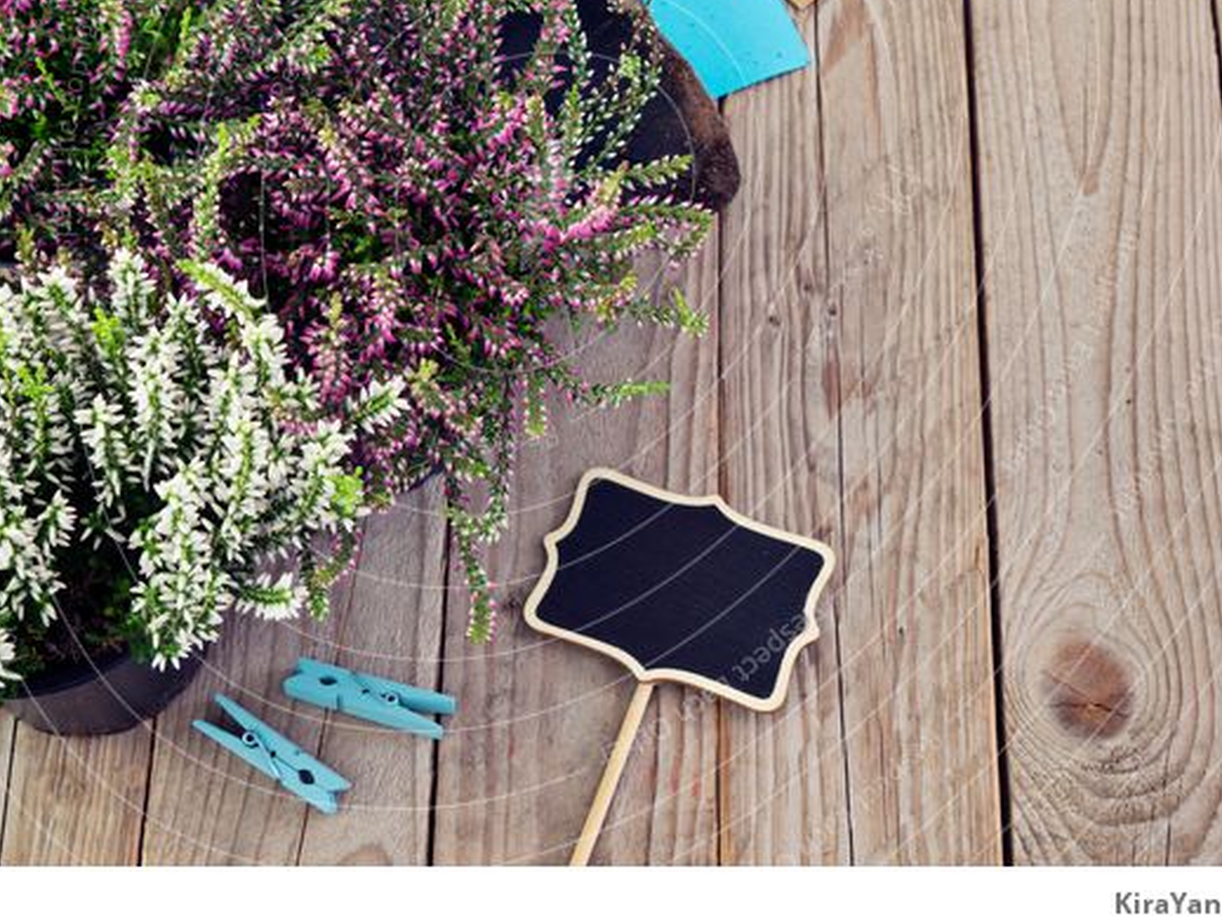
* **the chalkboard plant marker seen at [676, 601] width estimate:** 76 mm
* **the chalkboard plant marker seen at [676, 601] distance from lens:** 675 mm
